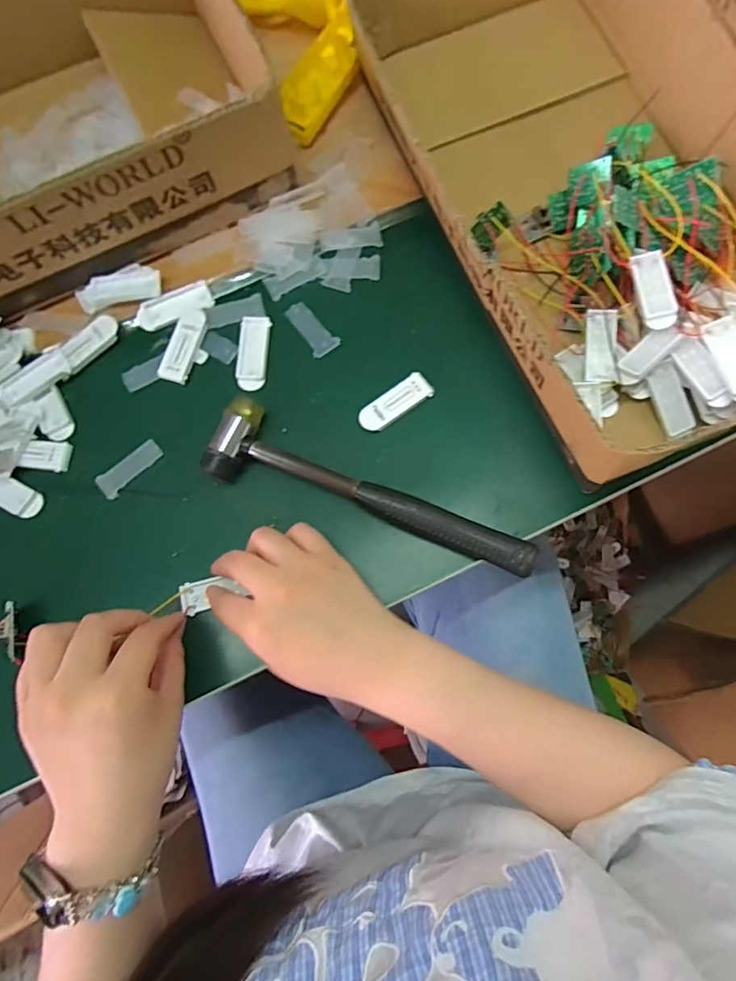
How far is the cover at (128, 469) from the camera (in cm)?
36.5
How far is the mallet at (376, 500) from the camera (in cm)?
35.3
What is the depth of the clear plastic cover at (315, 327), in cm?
39.1
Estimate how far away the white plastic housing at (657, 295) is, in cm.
34.8
